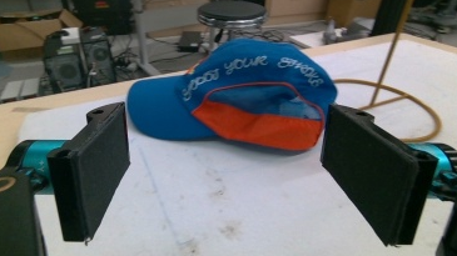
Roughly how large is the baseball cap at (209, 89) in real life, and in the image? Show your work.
True size ~ 25.8 cm
Edges: (134, 82), (334, 101)
Size in pixels = sqrt((334 - 134)**2 + (101 - 82)**2) = 201 px
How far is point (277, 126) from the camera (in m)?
0.294
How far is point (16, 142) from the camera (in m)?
0.340
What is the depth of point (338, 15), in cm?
286.2
